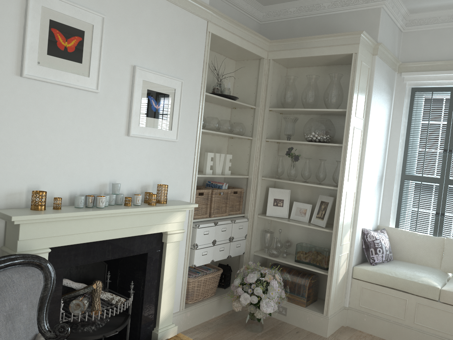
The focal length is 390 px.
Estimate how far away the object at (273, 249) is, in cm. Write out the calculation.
Endpoints: (277, 238), (269, 255)
Physical size: about 20.1 cm
Apparent size = sqrt((277 - 269)^2 + (255 - 238)^2) = 19 px
Depth = focal length * physical size / apparent size = 390 * 20.1 / 19 = 412.6 cm
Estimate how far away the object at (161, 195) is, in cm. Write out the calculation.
Endpoints: (162, 184), (161, 203)
Physical size: about 14.9 cm
Apparent size = sqrt((162 - 161)^2 + (203 - 184)^2) = 19 px
Depth = focal length * physical size / apparent size = 390 * 14.9 / 19 = 305.8 cm
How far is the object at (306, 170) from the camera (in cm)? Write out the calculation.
Endpoints: (306, 158), (306, 182)
Physical size: about 25.3 cm
Apparent size = 182 - 158 = 24 px
Depth = focal length * physical size / apparent size = 390 * 25.3 / 24 = 411.1 cm
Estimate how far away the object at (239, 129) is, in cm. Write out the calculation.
Endpoints: (232, 129), (245, 129)
Physical size: about 14.1 cm
Apparent size = 245 - 232 = 13 px
Depth = focal length * physical size / apparent size = 390 * 14.1 / 13 = 423.0 cm
